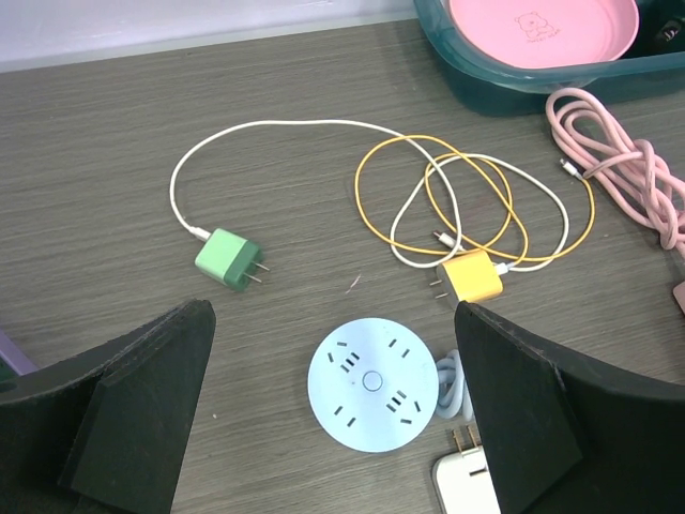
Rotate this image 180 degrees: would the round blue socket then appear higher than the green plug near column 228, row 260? yes
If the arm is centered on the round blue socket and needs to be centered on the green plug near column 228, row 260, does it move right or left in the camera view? left
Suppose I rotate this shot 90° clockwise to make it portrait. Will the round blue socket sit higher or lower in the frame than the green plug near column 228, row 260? lower
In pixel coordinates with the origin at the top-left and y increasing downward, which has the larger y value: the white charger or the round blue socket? the white charger
